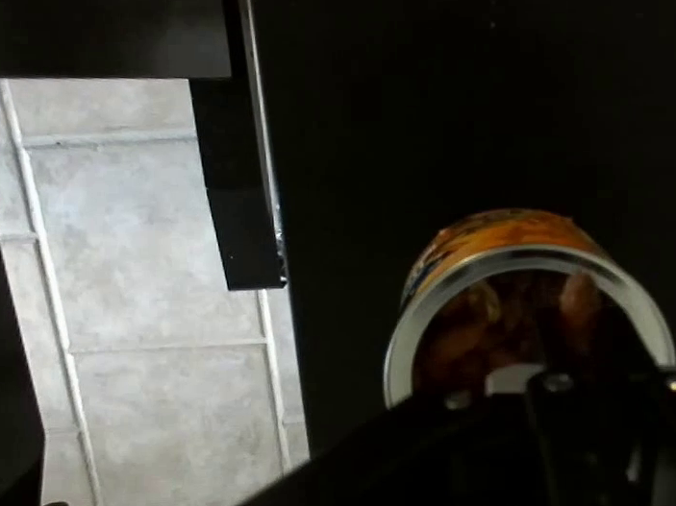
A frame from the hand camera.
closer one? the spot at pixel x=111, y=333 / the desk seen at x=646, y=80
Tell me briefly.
Looks like the desk seen at x=646, y=80.
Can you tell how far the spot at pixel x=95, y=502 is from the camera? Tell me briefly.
Somewhere near 1320 mm.
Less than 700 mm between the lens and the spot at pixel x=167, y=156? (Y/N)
N.
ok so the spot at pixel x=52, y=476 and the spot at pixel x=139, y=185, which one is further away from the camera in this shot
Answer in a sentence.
That would be the spot at pixel x=52, y=476.
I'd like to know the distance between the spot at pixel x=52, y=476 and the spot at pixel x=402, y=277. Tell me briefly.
Approximately 1229 mm.
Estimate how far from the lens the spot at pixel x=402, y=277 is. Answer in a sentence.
That's 266 mm.
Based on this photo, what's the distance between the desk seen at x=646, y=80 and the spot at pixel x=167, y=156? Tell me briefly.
About 957 mm apart.
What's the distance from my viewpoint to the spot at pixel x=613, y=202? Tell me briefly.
Roughly 248 mm.
